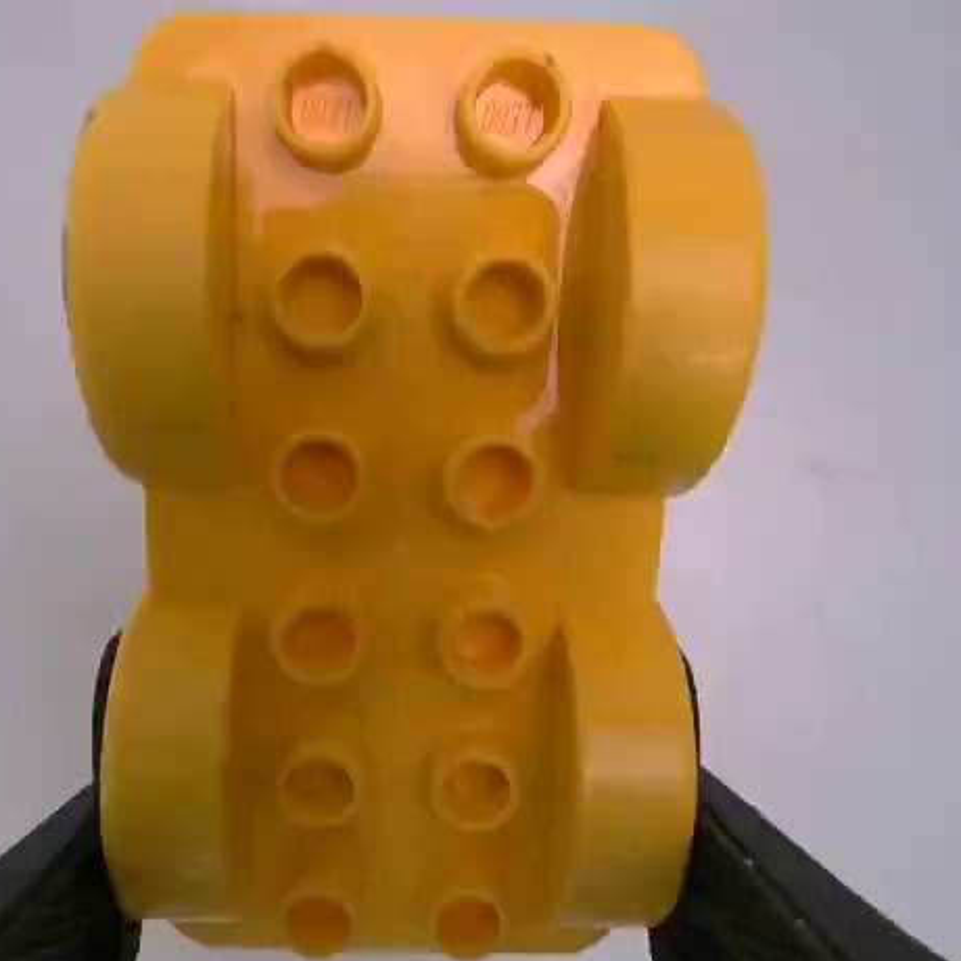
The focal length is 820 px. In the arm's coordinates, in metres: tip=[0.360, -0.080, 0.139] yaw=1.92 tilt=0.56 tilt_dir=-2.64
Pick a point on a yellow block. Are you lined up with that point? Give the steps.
Yellow block: pixel (414, 283)
Going straight down, the gripper lands at: (398, 805)
Gap right in the image ≈ 0.005 m
Gap up in the image ≈ 0.052 m
Image right, in the arm's axes = (cos(yaw), sin(yaw)) = (cos(1.92), sin(1.92)) = (-0.342, 0.940)
Image up, in the arm's axes = (-sin(yaw), cos(yaw)) = (-0.940, -0.342)
Move = gap right × image right + gap up × image up = 0.005 × (-0.342, 0.940) + 0.052 × (-0.940, -0.342) = (-0.051, -0.013) m
New position = tip + move = (0.360, -0.080) + (-0.051, -0.013) = (0.309, -0.093) m
Length of the move = √((-0.051)² + (-0.013)²) = 0.053 m
Lined up (within 0.02 m)? 0.053 ≥ 0.02, so no
